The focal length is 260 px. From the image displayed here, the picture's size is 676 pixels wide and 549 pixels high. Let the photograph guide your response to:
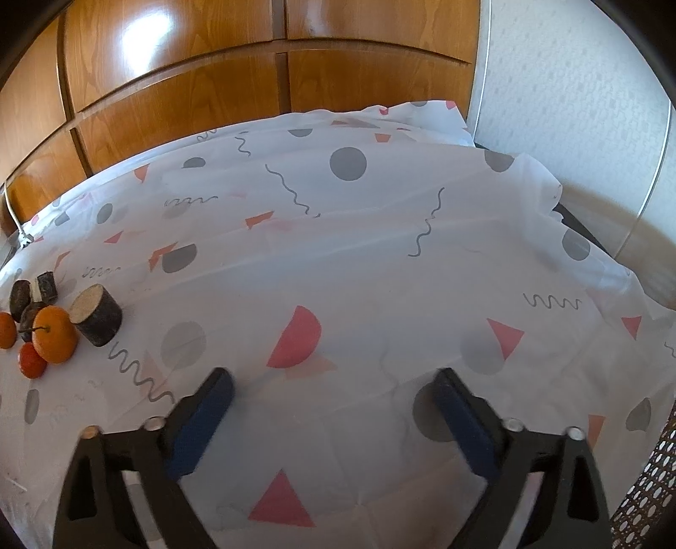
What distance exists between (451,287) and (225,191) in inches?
8.69

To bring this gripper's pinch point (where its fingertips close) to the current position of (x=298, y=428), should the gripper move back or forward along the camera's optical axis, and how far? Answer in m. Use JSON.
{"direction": "back", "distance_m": 0.030}

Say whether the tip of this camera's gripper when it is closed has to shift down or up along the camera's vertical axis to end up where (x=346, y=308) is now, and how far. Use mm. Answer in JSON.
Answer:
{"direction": "up", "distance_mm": 29}

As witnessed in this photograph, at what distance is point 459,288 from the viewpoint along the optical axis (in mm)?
148

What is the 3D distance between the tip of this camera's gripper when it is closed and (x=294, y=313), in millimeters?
35

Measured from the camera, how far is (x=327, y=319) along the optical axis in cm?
13.6

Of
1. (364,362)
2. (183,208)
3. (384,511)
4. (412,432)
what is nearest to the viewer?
(384,511)

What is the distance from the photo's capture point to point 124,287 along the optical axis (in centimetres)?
15.3

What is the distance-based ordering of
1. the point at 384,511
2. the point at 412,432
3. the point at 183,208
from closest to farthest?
the point at 384,511
the point at 412,432
the point at 183,208

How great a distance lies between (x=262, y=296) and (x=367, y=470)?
106mm

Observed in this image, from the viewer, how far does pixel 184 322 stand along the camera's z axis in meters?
0.134

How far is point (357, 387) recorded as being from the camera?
112 millimetres

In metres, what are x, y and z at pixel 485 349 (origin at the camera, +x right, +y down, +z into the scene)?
(0.083, 0.030, 0.121)

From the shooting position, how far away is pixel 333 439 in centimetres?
9.6

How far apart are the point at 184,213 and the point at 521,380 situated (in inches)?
11.47

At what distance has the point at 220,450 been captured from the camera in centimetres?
9.0

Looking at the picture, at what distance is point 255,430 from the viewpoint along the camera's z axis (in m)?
0.097

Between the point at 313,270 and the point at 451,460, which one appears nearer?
the point at 451,460

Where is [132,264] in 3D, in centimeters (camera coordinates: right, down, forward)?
(-16.4, -2.4, 16.8)

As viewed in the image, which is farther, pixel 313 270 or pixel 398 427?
pixel 313 270

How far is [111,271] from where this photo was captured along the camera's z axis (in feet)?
0.540

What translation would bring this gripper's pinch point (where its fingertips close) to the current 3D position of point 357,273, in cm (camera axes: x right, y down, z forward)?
(1.4, -4.9, 2.7)

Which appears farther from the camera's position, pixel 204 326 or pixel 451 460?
pixel 204 326

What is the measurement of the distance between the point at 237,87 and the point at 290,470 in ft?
1.512

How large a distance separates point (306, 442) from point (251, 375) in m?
0.041

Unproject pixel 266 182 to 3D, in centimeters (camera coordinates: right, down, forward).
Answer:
(-5.9, -10.2, 21.7)

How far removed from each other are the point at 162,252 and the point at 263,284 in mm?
101
